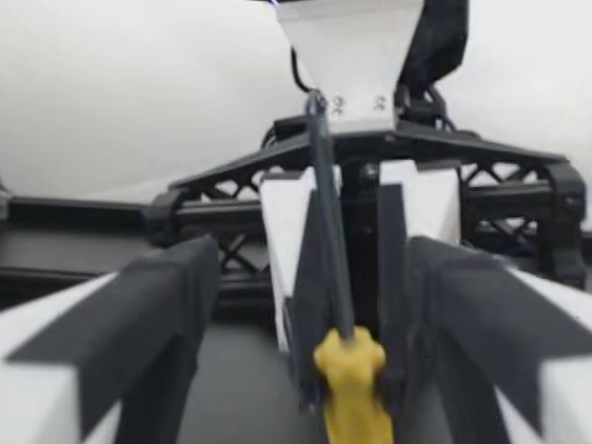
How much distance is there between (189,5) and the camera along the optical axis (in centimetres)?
83.2

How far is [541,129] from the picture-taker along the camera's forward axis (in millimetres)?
837

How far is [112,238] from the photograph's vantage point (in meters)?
0.799

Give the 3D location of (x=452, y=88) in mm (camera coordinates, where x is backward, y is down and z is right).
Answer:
(-855, -145, 170)

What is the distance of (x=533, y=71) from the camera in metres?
0.821

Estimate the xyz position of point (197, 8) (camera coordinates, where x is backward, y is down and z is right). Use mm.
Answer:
(-834, -225, -103)

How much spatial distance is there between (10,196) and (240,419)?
44.5cm

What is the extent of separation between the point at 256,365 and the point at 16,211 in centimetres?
38.7

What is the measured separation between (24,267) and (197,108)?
0.272 m

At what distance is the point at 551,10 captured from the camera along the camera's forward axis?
0.793 metres

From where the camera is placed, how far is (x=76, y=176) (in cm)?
89.5

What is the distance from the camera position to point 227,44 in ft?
2.784

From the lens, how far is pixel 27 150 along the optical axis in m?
0.880

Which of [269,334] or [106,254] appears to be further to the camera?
[106,254]

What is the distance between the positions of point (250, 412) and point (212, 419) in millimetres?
26

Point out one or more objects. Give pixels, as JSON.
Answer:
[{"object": "screwdriver", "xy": [356, 412]}]

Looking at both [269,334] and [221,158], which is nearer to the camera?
[269,334]

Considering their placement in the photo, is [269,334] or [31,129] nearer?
[269,334]
